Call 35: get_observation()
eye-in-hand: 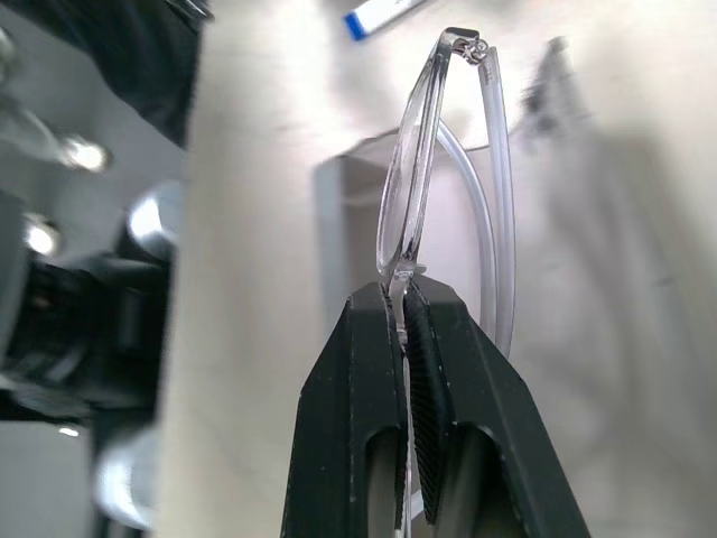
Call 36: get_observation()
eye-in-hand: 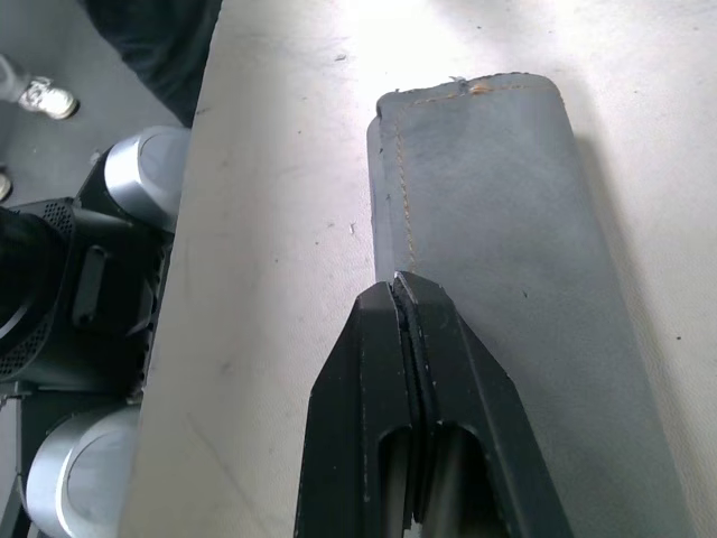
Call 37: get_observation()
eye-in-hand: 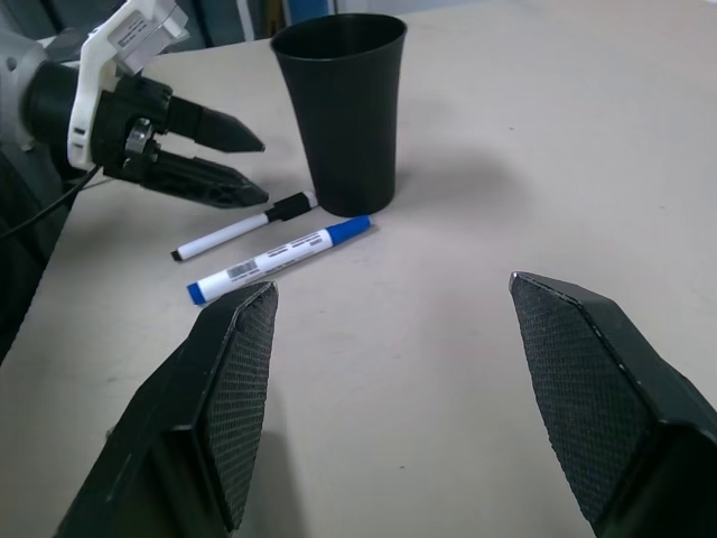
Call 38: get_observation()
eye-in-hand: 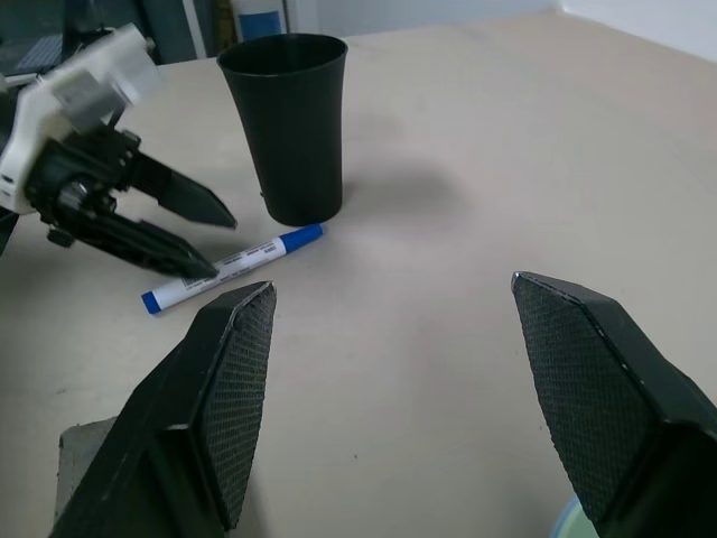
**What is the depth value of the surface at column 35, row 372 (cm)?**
24.4 cm.

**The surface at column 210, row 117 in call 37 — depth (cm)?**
30.9 cm.

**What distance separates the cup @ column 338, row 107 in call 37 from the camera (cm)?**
25.9 cm.

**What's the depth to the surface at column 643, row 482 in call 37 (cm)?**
6.1 cm.

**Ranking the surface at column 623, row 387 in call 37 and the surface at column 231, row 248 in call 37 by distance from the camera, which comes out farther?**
The surface at column 231, row 248 in call 37.

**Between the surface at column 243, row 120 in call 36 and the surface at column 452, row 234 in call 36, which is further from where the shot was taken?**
The surface at column 243, row 120 in call 36.

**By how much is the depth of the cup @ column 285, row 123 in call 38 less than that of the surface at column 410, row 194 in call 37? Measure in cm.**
5.8 cm.

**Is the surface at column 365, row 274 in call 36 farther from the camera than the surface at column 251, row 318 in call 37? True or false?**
True.

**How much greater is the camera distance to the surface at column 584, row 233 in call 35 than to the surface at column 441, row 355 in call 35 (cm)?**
8.4 cm.

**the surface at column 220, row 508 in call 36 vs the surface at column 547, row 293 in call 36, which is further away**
The surface at column 220, row 508 in call 36.

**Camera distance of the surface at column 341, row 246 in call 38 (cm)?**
31.0 cm.

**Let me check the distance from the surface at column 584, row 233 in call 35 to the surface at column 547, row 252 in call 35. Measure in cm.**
1.4 cm.

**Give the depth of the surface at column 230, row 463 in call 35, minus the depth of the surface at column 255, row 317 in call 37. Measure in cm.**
9.2 cm.

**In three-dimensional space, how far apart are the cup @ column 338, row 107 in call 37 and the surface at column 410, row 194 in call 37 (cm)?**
9.7 cm.

